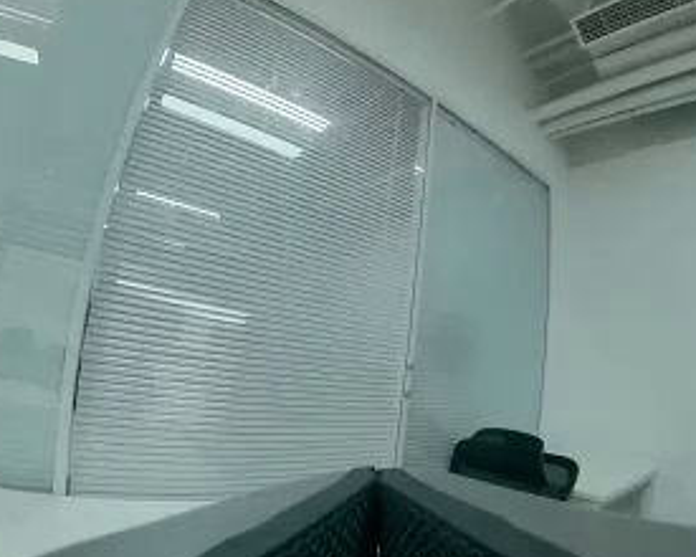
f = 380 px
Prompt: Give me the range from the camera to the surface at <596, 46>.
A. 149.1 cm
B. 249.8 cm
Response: A

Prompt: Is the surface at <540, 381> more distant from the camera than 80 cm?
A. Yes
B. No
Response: A

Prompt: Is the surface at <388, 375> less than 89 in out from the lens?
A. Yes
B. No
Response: A

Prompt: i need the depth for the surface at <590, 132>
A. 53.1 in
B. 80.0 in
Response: B

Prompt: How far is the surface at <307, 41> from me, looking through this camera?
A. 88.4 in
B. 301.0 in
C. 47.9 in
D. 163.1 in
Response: C

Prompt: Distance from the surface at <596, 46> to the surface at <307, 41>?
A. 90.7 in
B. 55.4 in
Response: B

